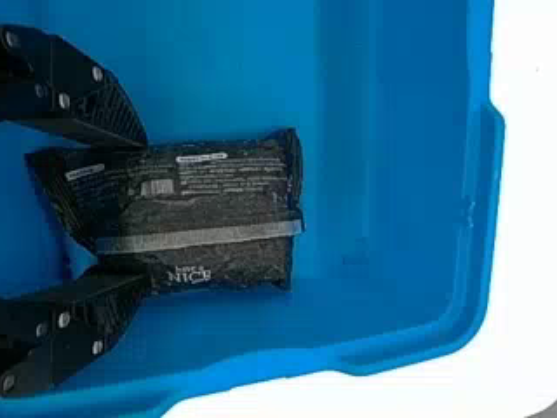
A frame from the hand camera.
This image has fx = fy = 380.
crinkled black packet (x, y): 201,204
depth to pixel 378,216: 0.24 m
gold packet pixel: No gold packet in this image
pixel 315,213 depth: 0.24 m
